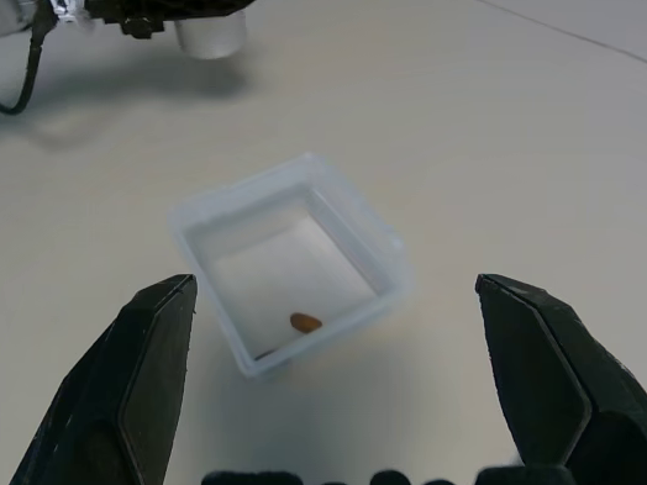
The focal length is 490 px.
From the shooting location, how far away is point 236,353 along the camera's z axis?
25.8 cm

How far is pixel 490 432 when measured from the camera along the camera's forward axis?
0.229m

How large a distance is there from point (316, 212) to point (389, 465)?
171 mm

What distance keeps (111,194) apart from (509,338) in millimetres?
324

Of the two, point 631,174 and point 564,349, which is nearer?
point 564,349

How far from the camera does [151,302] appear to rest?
10.2cm

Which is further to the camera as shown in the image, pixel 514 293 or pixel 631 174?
pixel 631 174

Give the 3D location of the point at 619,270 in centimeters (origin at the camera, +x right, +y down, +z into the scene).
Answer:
(17.7, 1.7, 29.8)

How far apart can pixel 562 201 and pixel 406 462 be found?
0.711 feet

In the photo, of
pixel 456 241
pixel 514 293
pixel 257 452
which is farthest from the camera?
pixel 456 241

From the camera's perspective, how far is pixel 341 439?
0.227 meters

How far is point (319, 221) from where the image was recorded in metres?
0.330

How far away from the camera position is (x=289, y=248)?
0.313 metres

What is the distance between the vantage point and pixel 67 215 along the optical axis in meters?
0.341

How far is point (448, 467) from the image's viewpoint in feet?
0.716

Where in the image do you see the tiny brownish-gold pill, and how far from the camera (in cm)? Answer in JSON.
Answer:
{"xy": [305, 322], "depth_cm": 27.2}

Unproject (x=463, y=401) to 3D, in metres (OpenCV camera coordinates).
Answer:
(0.069, 0.079, 0.240)

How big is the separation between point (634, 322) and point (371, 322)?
0.474ft
